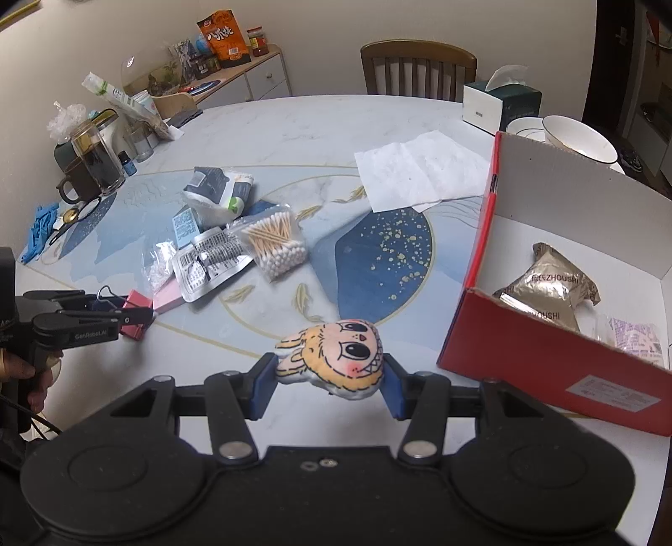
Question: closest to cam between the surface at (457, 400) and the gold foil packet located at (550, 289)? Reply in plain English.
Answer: Between the surface at (457, 400) and the gold foil packet located at (550, 289), the lens is nearest to the surface at (457, 400).

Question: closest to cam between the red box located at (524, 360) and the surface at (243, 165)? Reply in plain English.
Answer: Between the red box located at (524, 360) and the surface at (243, 165), the lens is nearest to the red box located at (524, 360).

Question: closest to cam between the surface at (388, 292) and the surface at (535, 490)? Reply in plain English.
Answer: Between the surface at (388, 292) and the surface at (535, 490), the lens is nearest to the surface at (535, 490).

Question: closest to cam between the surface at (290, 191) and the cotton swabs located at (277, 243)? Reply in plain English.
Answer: Between the surface at (290, 191) and the cotton swabs located at (277, 243), the lens is nearest to the cotton swabs located at (277, 243).

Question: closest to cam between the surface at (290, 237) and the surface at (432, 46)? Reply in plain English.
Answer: Between the surface at (290, 237) and the surface at (432, 46), the lens is nearest to the surface at (290, 237).

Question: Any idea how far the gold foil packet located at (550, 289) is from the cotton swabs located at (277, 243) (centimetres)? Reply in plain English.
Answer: A string stretched from the gold foil packet located at (550, 289) to the cotton swabs located at (277, 243) would measure 26.9 centimeters.

